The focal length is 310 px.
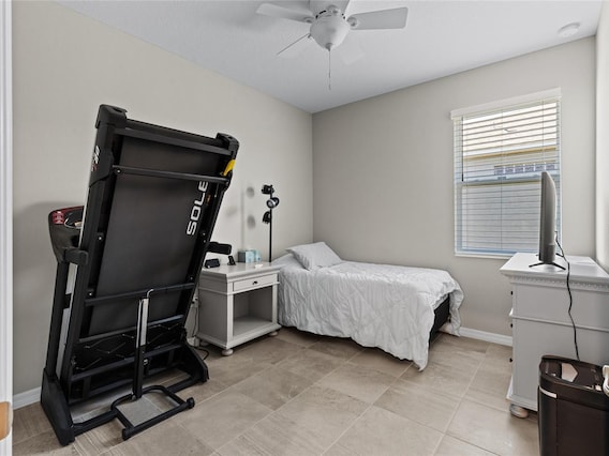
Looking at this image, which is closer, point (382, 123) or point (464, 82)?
point (464, 82)

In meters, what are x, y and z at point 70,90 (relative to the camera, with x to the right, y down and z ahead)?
(-1.72, -1.01, 2.32)

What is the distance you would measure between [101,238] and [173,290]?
0.58 metres

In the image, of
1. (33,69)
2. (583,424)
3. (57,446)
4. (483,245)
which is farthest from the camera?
(483,245)

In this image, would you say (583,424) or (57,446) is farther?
(57,446)

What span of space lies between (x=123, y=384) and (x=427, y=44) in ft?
11.8

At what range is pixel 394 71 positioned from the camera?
324 cm

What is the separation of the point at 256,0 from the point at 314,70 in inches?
43.3

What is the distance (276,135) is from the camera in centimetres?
399

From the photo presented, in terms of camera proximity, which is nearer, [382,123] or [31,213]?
[31,213]

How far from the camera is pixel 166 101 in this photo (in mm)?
2871

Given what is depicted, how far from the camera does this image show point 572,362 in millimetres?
1691

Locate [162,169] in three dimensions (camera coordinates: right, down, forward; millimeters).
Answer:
(-808, -333, 1791)

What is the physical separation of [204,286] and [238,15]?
7.57 ft

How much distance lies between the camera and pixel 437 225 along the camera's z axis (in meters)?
3.46

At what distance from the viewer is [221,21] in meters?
2.45

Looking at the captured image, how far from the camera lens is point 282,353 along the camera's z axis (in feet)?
9.45

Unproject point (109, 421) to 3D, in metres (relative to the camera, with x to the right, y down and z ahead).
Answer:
(-1.17, 1.16, 1.89)

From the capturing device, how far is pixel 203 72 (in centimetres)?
316

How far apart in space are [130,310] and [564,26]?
3.88m

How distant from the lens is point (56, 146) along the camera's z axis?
2.26 metres

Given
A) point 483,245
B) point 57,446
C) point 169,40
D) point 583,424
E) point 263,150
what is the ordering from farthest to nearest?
point 263,150
point 483,245
point 169,40
point 57,446
point 583,424

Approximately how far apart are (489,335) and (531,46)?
272cm
